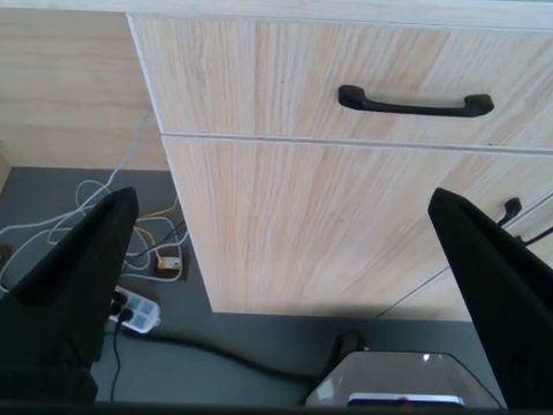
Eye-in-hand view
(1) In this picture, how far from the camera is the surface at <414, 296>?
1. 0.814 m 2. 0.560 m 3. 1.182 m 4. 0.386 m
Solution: 1.
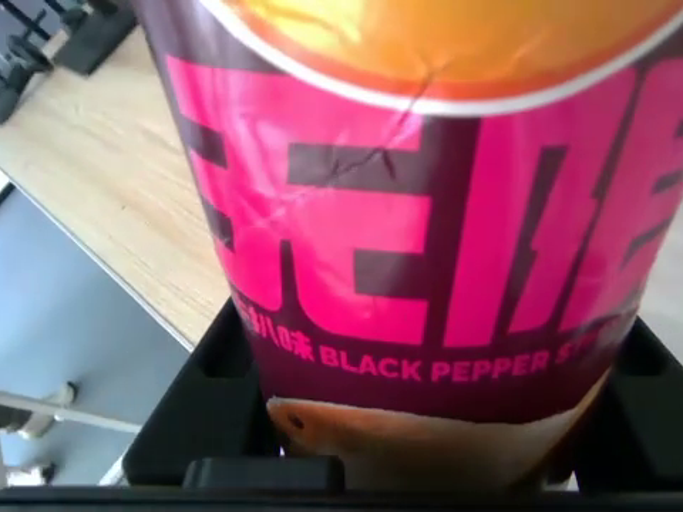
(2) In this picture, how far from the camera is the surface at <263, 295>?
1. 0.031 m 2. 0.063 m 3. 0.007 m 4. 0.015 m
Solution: 2.
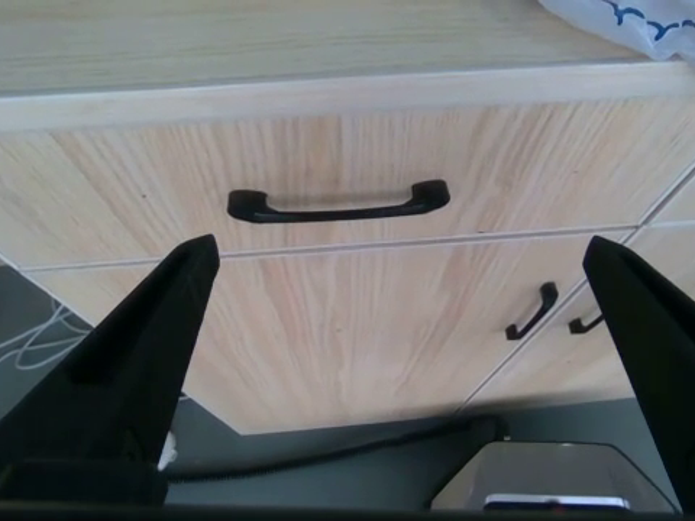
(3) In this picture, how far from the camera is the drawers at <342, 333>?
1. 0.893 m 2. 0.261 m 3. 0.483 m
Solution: 3.
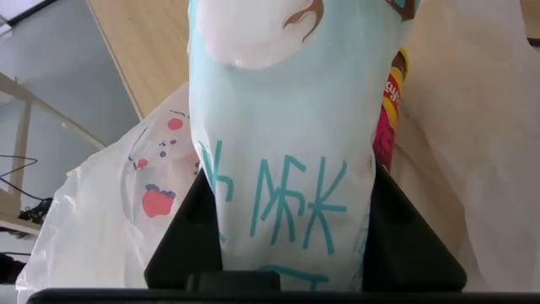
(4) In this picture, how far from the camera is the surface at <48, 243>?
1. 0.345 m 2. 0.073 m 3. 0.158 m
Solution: 3.
